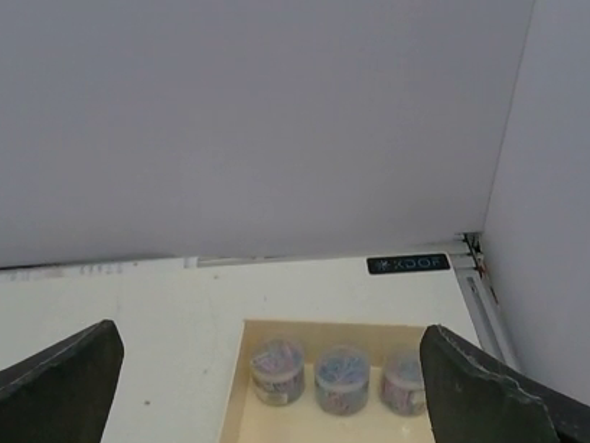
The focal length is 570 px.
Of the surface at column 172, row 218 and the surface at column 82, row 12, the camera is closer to the surface at column 82, row 12.
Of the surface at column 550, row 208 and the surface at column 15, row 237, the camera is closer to the surface at column 550, row 208.
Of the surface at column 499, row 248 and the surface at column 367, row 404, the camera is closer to the surface at column 367, row 404.
